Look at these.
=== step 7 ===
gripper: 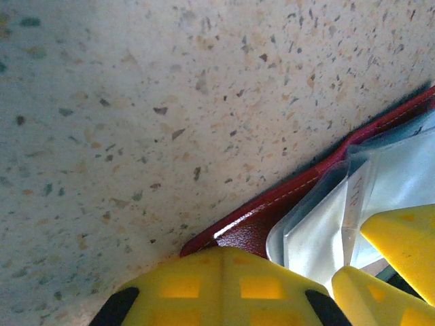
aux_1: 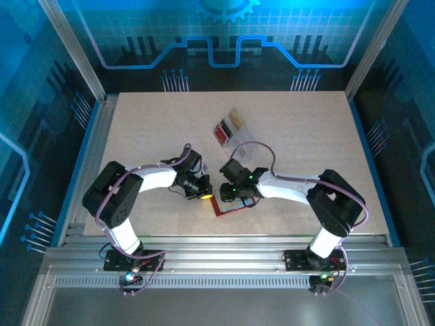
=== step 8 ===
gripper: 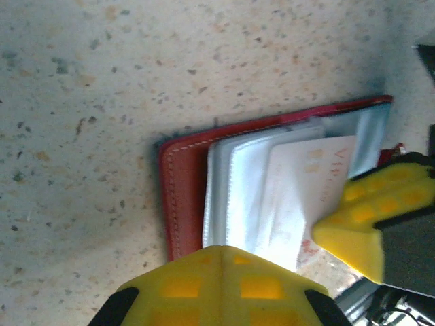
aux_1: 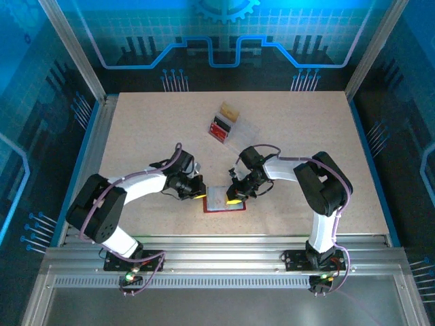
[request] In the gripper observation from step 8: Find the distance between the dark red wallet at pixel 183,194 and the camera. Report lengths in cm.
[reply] 10.3 cm or so.
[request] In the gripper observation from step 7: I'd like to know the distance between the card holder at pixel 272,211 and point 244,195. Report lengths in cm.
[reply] Straight line: 1.4 cm.
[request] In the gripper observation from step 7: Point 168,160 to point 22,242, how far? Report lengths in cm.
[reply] About 3.5 cm.
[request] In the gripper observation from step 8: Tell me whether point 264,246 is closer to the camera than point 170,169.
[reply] no
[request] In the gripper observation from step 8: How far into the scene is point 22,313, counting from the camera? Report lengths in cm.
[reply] That's 8.7 cm.
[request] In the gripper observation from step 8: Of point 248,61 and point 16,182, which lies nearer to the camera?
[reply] The nearer one is point 16,182.
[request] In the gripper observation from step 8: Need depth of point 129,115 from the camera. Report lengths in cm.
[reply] I'd estimate 8.4 cm.
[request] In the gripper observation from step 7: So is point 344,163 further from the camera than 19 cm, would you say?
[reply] no
